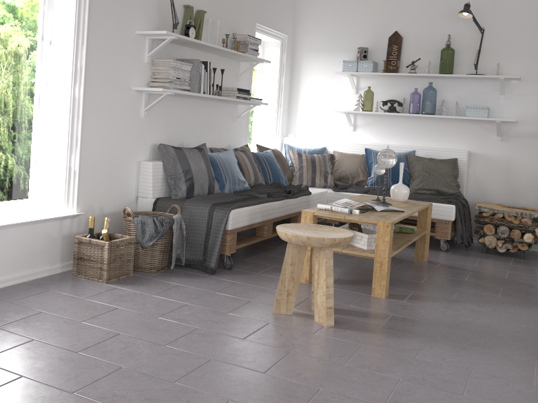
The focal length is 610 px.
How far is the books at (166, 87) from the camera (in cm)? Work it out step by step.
Edges: (148, 86), (189, 89)
Physical span: about 31.7 cm
Span in pixels = sqrt((189 - 148)^2 + (89 - 86)^2) = 41 px
Depth = focal length * physical span / span in pixels = 610 * 31.7 / 41 = 471.6 cm
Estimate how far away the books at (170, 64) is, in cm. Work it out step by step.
Edges: (152, 62), (192, 66)
Physical span: about 31.1 cm
Span in pixels = sqrt((192 - 152)^2 + (66 - 62)^2) = 40 px
Depth = focal length * physical span / span in pixels = 610 * 31.1 / 40 = 474.3 cm
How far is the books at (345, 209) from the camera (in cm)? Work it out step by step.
Edges: (316, 205), (368, 211)
Physical span: about 36.3 cm
Span in pixels = sqrt((368 - 316)^2 + (211 - 205)^2) = 52 px
Depth = focal length * physical span / span in pixels = 610 * 36.3 / 52 = 425.8 cm
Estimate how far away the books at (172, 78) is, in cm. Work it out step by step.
Edges: (151, 77), (189, 78)
Physical span: about 29.7 cm
Span in pixels = sqrt((189 - 151)^2 + (78 - 77)^2) = 38 px
Depth = focal length * physical span / span in pixels = 610 * 29.7 / 38 = 476.8 cm
